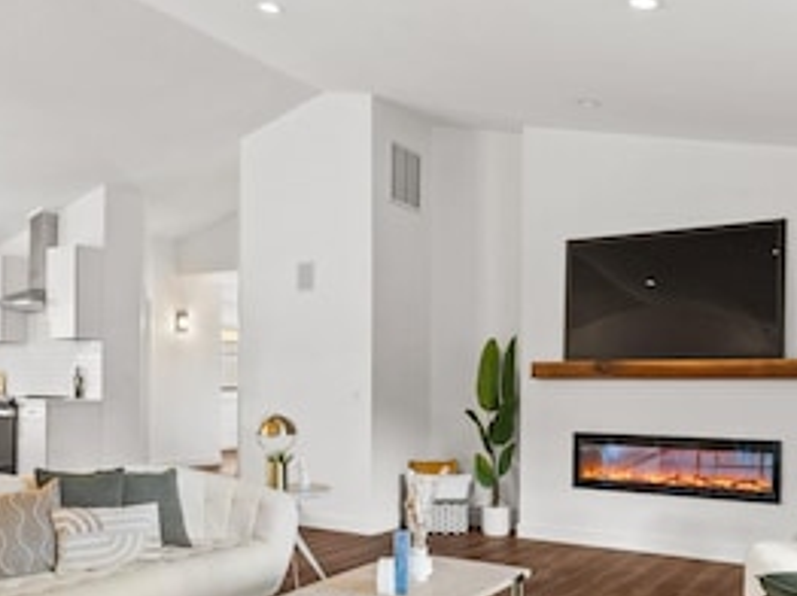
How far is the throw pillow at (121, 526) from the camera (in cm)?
385.5
